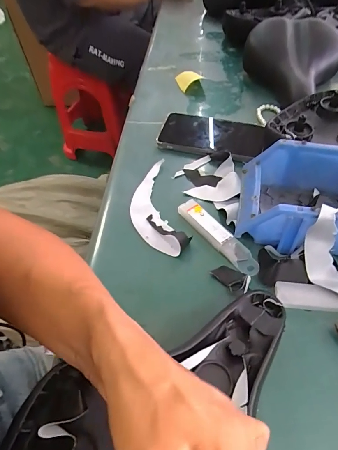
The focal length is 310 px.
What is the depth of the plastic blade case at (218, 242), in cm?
37.8
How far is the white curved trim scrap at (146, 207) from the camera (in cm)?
41.1
